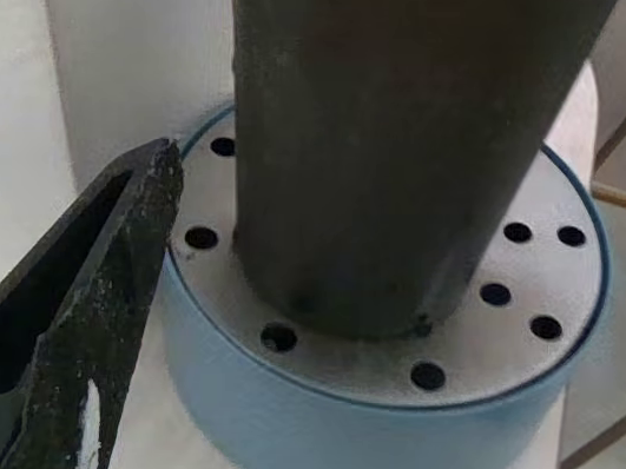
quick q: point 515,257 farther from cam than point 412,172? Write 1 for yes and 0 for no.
1

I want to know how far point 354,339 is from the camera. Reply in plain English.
Approximately 19.5 cm.

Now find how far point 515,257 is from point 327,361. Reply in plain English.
They're about 6.3 cm apart.

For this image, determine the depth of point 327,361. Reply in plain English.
About 19.1 cm from the camera.

